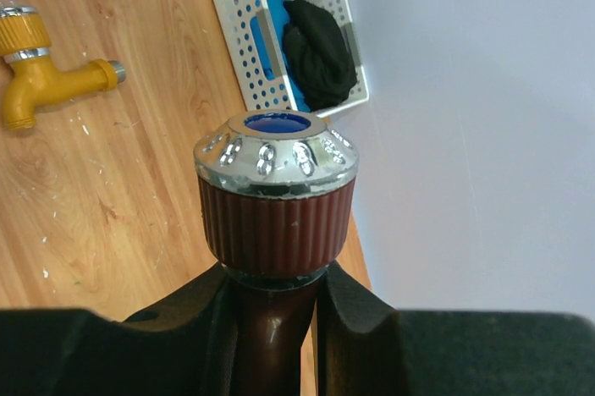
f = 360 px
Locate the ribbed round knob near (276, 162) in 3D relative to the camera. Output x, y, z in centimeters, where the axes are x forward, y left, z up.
[7.4, 0.4, 0.8]
